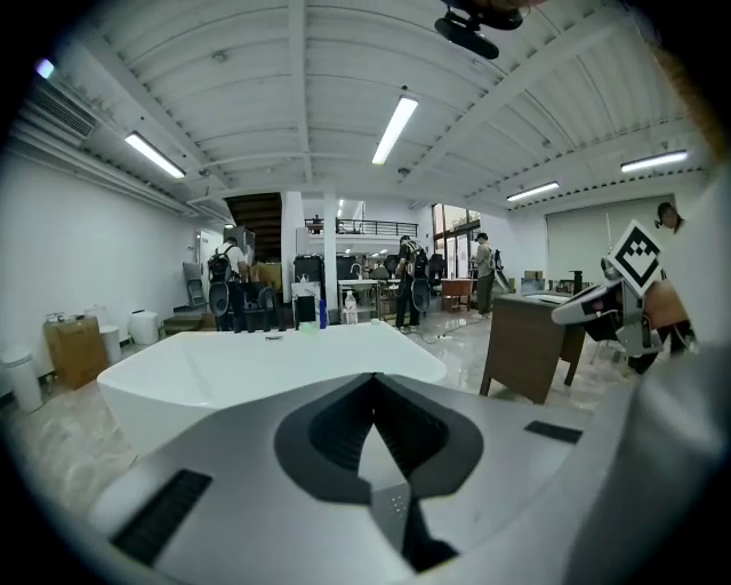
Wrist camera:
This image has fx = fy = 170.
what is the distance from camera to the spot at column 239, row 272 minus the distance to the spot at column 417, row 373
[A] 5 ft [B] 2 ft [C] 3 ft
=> A
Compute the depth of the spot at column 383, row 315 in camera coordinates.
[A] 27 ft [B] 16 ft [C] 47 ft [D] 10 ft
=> D
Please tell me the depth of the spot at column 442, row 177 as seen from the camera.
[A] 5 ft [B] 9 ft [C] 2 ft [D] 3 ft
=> B
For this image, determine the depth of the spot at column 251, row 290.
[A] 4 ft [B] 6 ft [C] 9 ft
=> C
